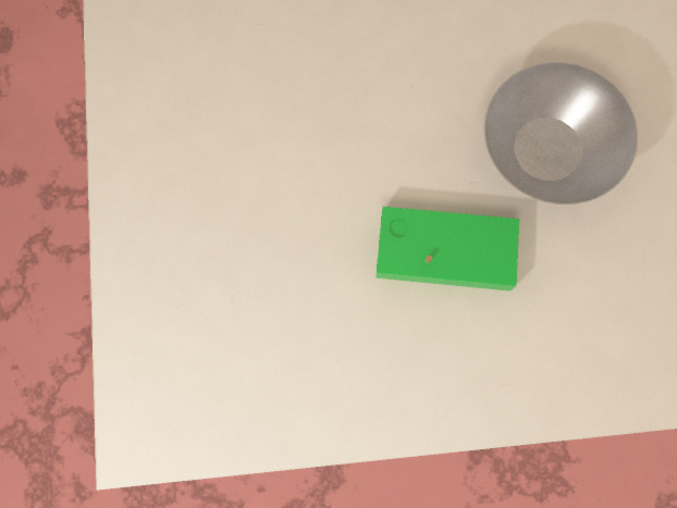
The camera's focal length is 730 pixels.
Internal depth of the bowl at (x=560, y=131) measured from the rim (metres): 0.051 m
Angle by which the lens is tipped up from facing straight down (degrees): 13 deg
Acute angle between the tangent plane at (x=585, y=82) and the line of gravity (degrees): 35 deg
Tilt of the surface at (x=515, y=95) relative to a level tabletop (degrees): 50 deg
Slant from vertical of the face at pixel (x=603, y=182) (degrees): 37 deg
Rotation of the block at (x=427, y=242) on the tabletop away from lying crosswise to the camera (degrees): 6 deg
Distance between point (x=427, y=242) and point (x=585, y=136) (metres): 0.224 m
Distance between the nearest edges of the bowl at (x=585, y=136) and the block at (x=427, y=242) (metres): 0.028 m
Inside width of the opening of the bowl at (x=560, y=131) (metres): 0.160 m
